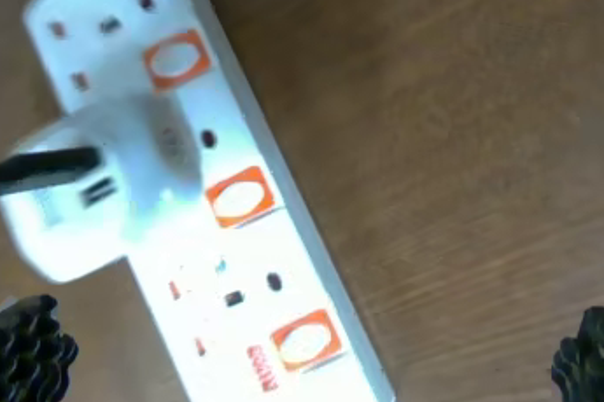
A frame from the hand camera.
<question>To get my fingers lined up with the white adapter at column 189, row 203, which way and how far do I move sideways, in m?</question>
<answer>0.045 meters left</answer>
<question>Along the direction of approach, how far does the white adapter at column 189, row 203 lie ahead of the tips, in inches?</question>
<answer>3.5 inches</answer>
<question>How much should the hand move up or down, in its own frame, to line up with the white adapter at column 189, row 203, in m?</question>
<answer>0.033 meters down</answer>
